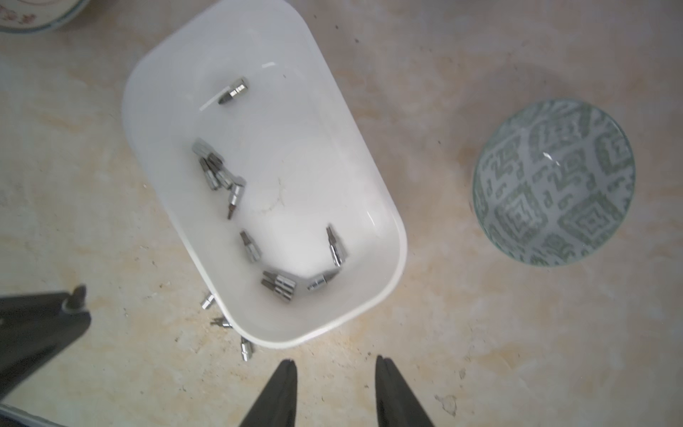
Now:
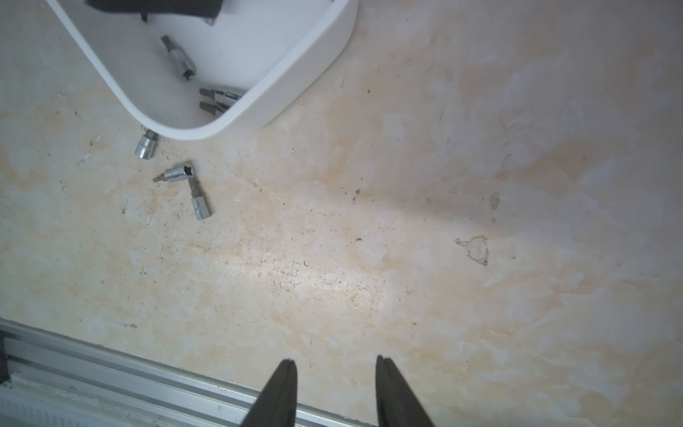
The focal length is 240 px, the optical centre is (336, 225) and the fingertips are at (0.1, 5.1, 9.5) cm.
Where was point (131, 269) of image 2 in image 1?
[172, 386]
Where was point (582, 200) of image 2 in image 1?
[517, 381]
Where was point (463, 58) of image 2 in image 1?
[448, 284]
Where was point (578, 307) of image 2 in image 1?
out of view
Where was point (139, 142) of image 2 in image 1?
[205, 296]
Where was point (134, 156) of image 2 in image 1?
[196, 302]
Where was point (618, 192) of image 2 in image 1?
[538, 379]
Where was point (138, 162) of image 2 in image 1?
[198, 306]
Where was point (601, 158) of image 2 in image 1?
[529, 357]
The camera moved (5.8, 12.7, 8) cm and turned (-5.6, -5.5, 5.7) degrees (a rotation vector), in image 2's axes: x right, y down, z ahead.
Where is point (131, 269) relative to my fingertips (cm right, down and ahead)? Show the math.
Match in image 1: (172, 386)
Lens distortion: small
Without the rotation = (172, 386) rotated by (5.6, 5.5, -5.7) degrees = (225, 359)
Disparity in x = 225 − 131 = 94 px
Pixels from centre = 225 − 336 = -111 px
Depth = (focal length × move right − pixels from centre × move ahead) ÷ disparity = (240 × 5.8 − (-111) × 8) ÷ 94 = (1392 − (-888)) ÷ 94 = 2280 ÷ 94 = 24.3 cm
Right of the camera ≈ -20.8 cm
Down from the camera ≈ 4.1 cm
From the fingertips = (right, down, depth) − fingertips = (-20.8, 4.1, 24.3) − (0.1, 5.1, 9.5) = (-20.9, -1.0, 14.8) cm
Is that point where the fingertips would close? no
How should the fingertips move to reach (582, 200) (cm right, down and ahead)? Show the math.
Match in image 1: (517, 381)
Lens distortion: small, but non-square pixels can throw off triangulation
Depth by eye ≈ 17.1 cm
Right of the camera = (x − centre x) × depth ÷ focal length = (582 − 336) × 17.1 ÷ 240 = 17.5 cm
Down from the camera = (y − centre y) × depth ÷ focal length = (200 − 225) × 17.1 ÷ 240 = -1.8 cm
From the fingertips = (right, down, depth) − fingertips = (17.5, -1.8, 17.1) − (0.1, 5.1, 9.5) = (17.4, -6.9, 7.6) cm
Is that point where the fingertips would close? no
